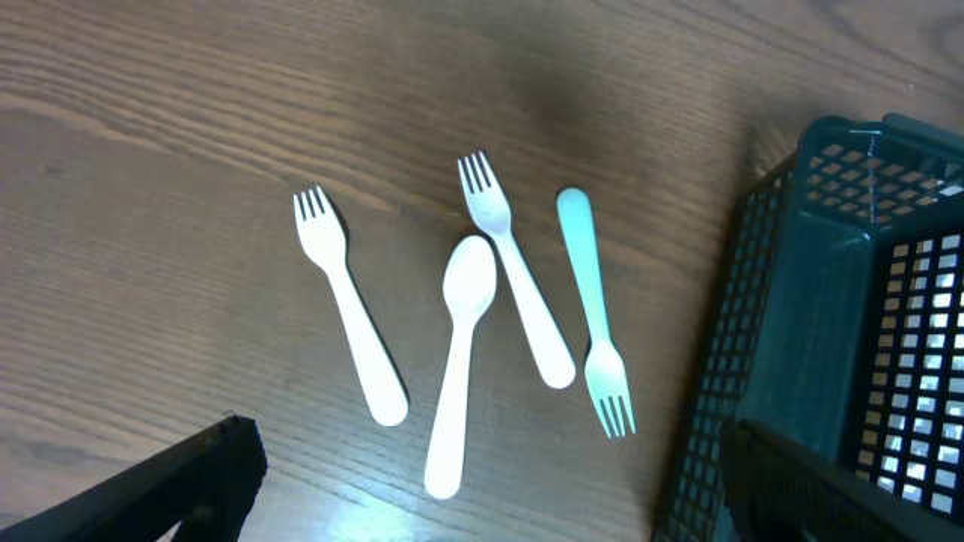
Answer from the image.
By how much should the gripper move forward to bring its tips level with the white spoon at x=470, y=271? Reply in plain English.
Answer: In the pointing direction, the distance still to close between the jaws and the white spoon at x=470, y=271 is 209 mm.
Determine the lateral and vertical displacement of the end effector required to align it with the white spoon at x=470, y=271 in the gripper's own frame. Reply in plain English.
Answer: The in-plane displacement from the gripper axis to the white spoon at x=470, y=271 amounts to 8 mm left and 65 mm down.
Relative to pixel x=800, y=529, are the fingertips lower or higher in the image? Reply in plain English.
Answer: In the image, the fingertips appear higher than pixel x=800, y=529.
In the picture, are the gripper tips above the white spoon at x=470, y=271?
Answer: No.
